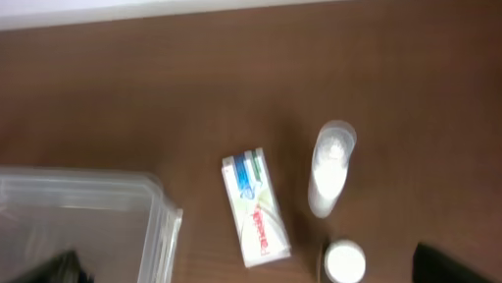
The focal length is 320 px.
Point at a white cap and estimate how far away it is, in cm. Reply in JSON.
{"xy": [345, 258], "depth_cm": 24.9}
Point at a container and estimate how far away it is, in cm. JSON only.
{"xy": [7, 215], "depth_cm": 45.0}
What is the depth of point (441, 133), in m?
0.392
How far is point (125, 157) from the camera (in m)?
0.455
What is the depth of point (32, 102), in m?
0.534
